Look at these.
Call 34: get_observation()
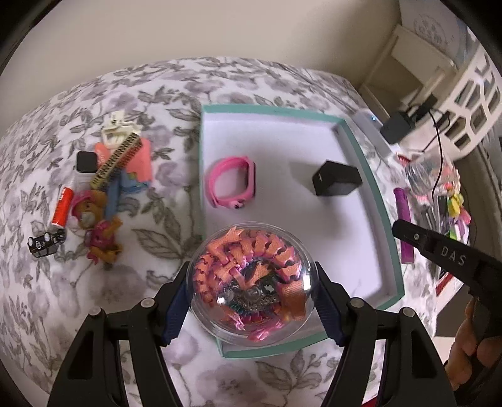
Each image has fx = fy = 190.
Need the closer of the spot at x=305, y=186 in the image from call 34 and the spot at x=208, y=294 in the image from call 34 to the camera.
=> The spot at x=208, y=294 in the image from call 34
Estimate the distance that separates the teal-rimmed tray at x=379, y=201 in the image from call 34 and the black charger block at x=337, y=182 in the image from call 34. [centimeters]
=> Approximately 8.6cm
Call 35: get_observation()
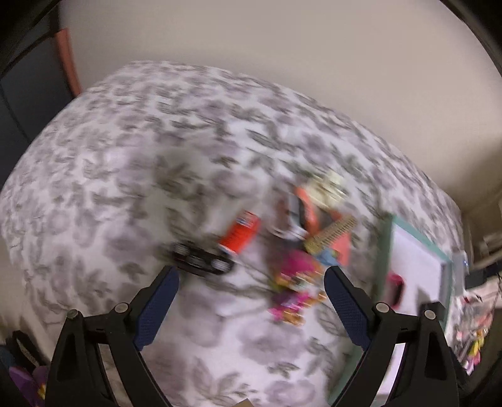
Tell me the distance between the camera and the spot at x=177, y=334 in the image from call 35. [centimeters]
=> Approximately 17.3cm
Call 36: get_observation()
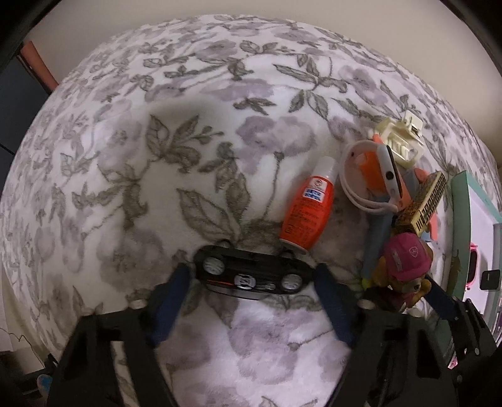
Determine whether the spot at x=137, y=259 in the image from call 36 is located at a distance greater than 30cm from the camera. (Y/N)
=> N
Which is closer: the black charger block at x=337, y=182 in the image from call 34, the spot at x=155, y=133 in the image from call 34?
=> The black charger block at x=337, y=182 in the image from call 34
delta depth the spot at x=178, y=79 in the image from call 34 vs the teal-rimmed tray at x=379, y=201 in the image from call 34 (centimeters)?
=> Approximately 6.3cm
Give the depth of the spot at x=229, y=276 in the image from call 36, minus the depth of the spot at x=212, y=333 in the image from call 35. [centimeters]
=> -7.8cm
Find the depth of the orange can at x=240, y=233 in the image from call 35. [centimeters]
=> Approximately 21.3cm
